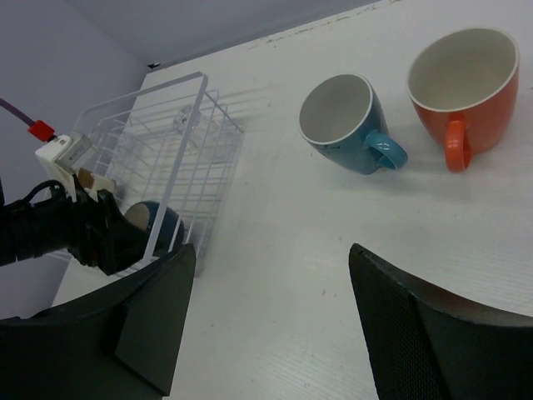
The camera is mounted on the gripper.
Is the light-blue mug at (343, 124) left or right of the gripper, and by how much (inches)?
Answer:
right 3.2 inches
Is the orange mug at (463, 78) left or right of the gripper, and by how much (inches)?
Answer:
right 6.8 inches
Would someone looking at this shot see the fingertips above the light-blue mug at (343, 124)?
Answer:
no
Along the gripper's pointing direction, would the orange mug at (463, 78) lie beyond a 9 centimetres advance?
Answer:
yes
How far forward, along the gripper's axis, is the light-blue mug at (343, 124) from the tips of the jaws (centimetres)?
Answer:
22.5 centimetres
